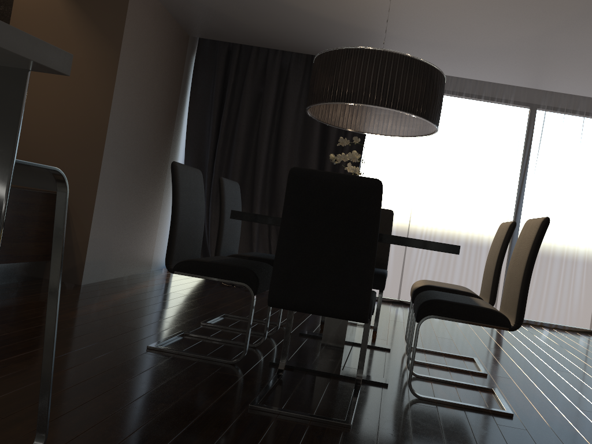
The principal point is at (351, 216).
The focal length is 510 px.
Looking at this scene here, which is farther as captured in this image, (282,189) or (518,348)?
(282,189)

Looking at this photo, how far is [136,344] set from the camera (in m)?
2.62

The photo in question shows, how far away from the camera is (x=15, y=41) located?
2.74 ft

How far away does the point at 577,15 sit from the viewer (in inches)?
142

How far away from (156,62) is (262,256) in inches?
97.7

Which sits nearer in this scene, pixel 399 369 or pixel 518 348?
pixel 399 369

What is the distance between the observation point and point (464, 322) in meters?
2.44

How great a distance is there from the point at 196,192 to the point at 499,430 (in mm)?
1941

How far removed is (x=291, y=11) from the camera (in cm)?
431

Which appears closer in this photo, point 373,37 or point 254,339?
point 254,339

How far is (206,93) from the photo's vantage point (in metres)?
5.67

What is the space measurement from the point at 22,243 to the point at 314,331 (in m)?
2.18

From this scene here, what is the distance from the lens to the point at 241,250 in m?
5.45

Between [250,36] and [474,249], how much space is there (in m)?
3.30

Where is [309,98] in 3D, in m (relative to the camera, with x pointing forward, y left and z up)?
(2.93, 0.24, 0.68)

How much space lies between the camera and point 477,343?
162 inches

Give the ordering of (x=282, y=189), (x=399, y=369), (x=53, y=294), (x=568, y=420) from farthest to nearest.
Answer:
(x=282, y=189) > (x=399, y=369) > (x=568, y=420) > (x=53, y=294)

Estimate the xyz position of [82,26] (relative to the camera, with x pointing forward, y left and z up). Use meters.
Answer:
(4.04, 2.13, 1.51)

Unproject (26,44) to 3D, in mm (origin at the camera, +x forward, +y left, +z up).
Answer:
(856, 547, 290)

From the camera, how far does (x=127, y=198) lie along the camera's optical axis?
451cm

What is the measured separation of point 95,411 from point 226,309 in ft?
7.12

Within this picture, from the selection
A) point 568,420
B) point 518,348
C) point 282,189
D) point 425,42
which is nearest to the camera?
point 568,420

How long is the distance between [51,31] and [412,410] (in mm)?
3976
